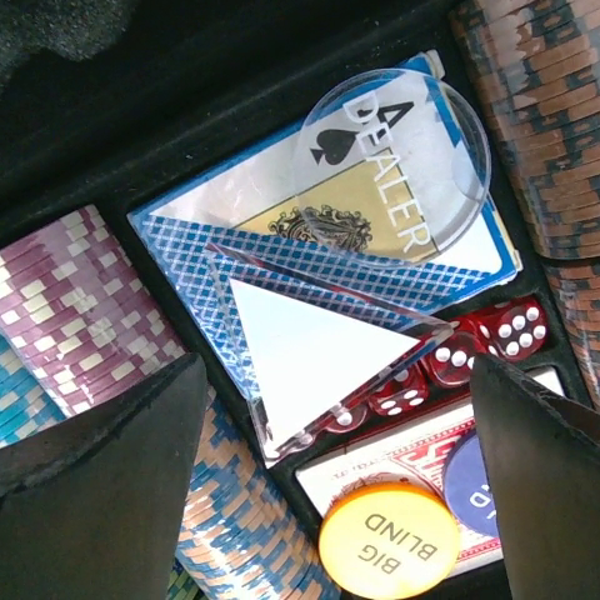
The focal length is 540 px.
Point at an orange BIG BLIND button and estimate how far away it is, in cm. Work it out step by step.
Location: (389, 544)
Edge pixels: (319, 541), (459, 541)
Size in pixels = 459 - 319 = 140 px
Actual size ≈ 4.8 cm
Depth = focal length * actual size / size in pixels = 540 * 4.8 / 140 = 18.5 cm
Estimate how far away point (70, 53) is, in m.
0.118
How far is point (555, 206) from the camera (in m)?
0.133
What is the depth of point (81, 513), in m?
0.079
